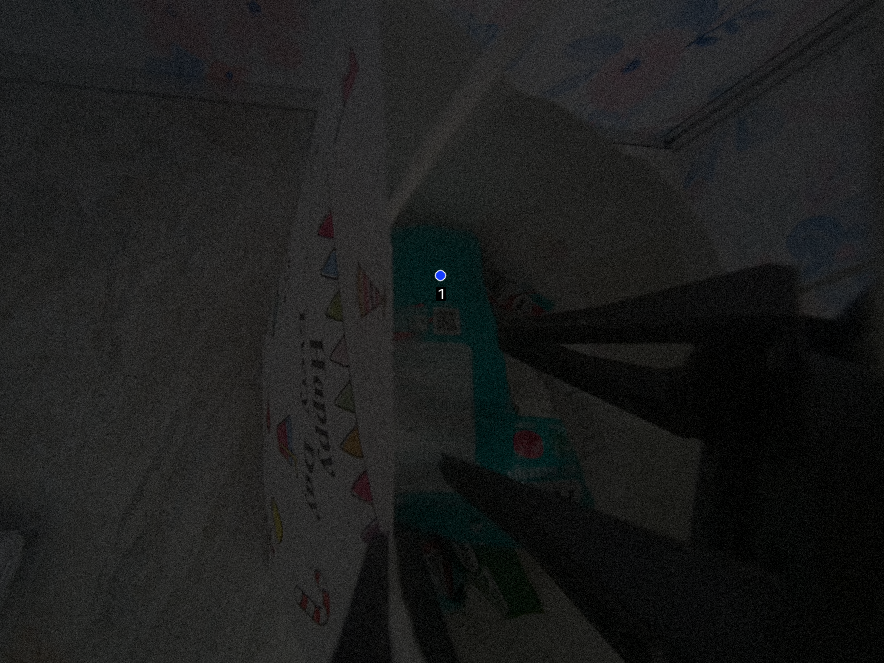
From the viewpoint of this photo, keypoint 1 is 18.2 centimeters away.
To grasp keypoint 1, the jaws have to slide right.
